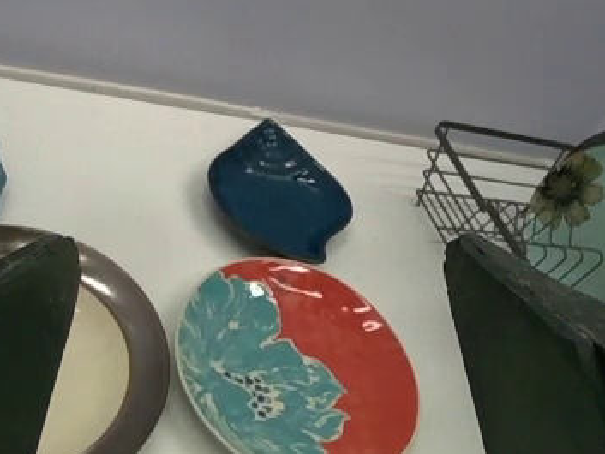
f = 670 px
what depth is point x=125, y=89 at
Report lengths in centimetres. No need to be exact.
77
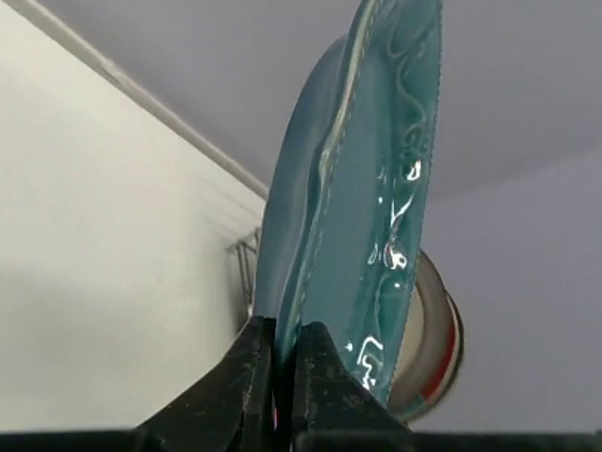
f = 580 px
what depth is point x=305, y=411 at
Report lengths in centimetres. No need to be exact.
9
